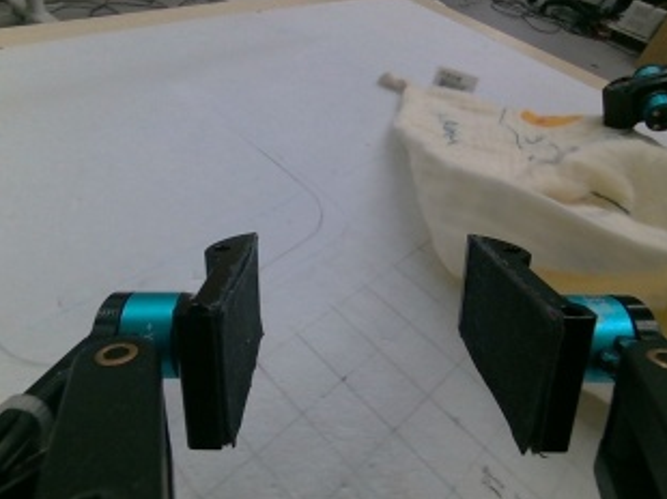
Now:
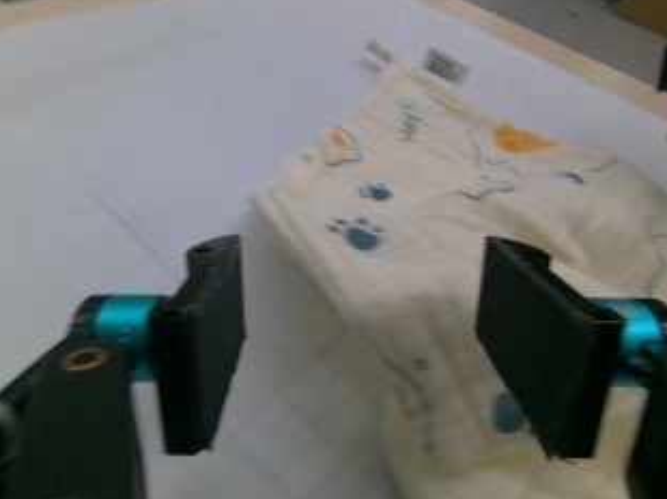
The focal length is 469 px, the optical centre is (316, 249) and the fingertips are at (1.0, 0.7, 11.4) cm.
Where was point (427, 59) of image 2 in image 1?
[436, 77]
